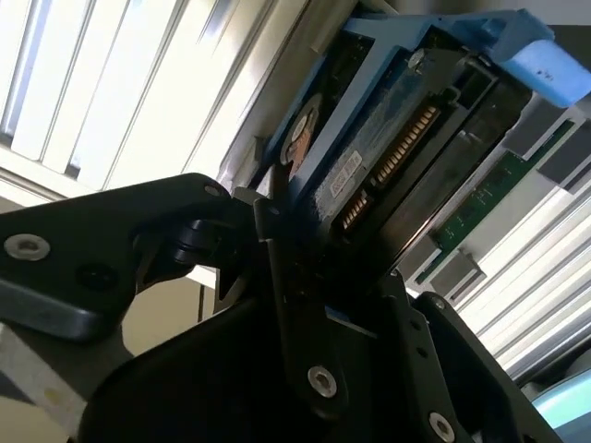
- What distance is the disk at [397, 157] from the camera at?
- about 4 inches
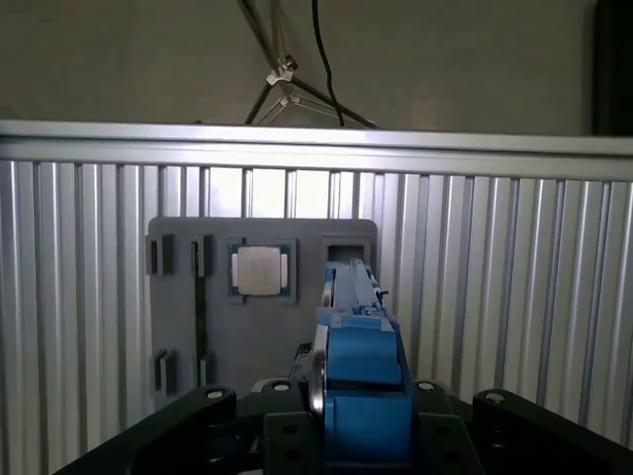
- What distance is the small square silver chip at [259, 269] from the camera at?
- about 13 inches
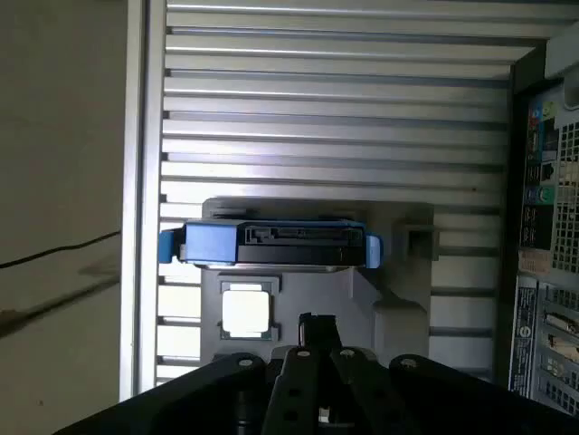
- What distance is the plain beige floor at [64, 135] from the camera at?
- about 46 inches
